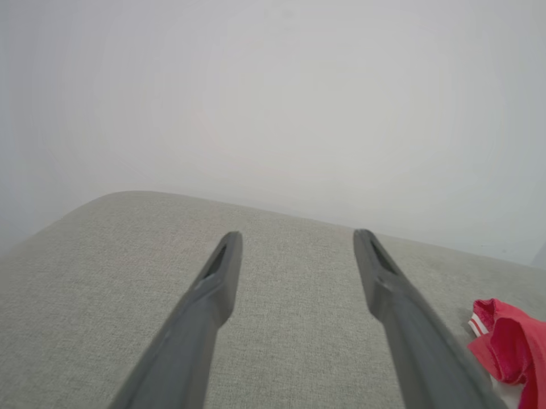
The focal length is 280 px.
Need depth of the spot at pixel <499, 240> from the camera.
Options: 237 cm | 127 cm | 68 cm
68 cm
From the camera, how far is the spot at pixel <332, 98>?
Options: 55 cm | 79 cm
55 cm
the depth at the spot at pixel <149, 211>?
Options: 45 cm | 95 cm
45 cm
How far is the spot at pixel <346, 155> from where the picture was taken?
Options: 32 cm | 61 cm | 115 cm
61 cm
how far away is the spot at pixel <400, 297> from the camera in this shot
Options: 7 cm | 12 cm
7 cm
